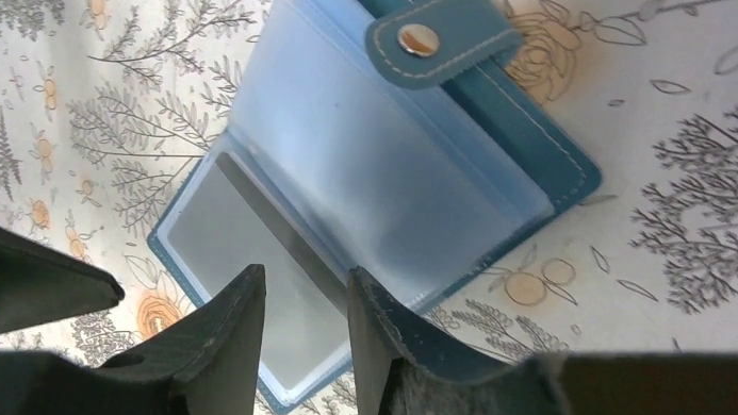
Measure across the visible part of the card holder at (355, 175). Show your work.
Actual span ≈ 10.1 cm
Edges: (251, 55), (437, 300)
Apparent span = √((437 − 251)² + (300 − 55)²) = 308 px
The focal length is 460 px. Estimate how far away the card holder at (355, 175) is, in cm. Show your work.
Distance = focal length × actual span ÷ apparent span = 460 × 10.1 ÷ 308 = 15.1 cm
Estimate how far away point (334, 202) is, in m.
0.155
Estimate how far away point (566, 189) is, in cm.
12.4
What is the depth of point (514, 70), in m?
0.129
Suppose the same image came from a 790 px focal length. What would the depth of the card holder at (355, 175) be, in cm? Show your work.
Distance = focal length × actual span ÷ apparent span = 790 × 10.1 ÷ 308 = 25.9 cm
